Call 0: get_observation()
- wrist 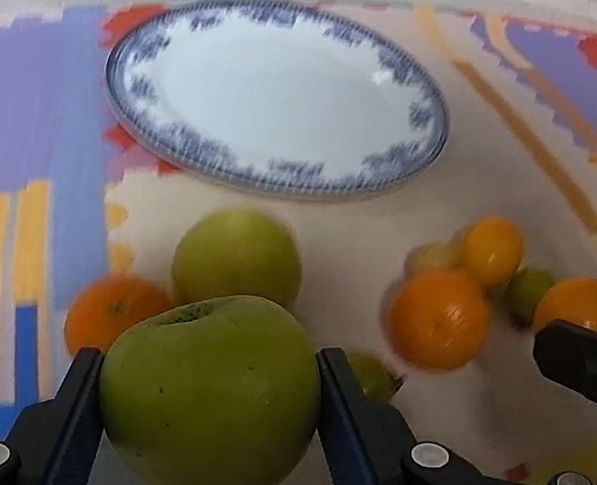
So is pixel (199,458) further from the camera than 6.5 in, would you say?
No
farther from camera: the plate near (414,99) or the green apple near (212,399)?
Farther: the plate
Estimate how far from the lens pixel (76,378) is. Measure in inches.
I'd say 4 in.
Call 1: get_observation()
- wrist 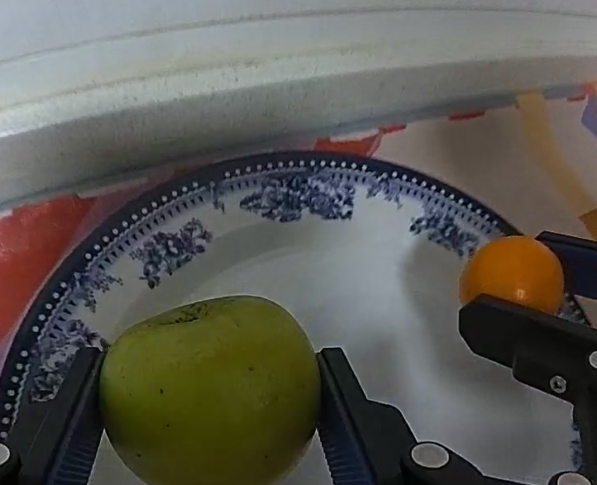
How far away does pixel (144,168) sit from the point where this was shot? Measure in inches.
Maybe 7 in.
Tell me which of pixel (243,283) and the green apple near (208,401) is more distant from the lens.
It would be pixel (243,283).
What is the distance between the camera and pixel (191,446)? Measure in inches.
It's roughly 3 in from the lens.
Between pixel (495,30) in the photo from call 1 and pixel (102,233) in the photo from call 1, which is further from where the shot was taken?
It's pixel (495,30) in the photo from call 1.
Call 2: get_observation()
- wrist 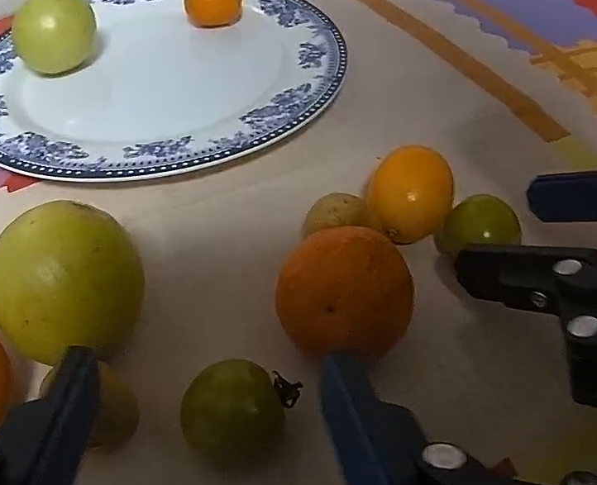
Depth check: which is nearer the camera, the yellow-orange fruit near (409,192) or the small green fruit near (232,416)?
That's the small green fruit.
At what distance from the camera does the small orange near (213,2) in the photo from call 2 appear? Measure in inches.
About 11 in from the camera.
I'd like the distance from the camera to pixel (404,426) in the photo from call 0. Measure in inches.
The depth is 4 in.
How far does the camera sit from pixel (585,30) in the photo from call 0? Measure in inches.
Its depth is about 20 in.
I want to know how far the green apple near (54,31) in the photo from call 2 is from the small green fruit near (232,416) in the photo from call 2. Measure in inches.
Estimated: 9 in.
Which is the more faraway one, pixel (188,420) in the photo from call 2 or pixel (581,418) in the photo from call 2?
Pixel (581,418) in the photo from call 2 is the more distant one.
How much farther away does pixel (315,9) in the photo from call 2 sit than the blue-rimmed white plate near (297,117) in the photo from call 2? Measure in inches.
Around 3 in deeper.
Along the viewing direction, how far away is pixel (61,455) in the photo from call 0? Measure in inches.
Somewhere near 3 in.
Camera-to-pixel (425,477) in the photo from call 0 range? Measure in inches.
Close to 3 in.
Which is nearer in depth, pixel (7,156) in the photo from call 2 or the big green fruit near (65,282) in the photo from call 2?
The big green fruit near (65,282) in the photo from call 2 is closer.
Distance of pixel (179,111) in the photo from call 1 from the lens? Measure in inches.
Approximately 7 in.
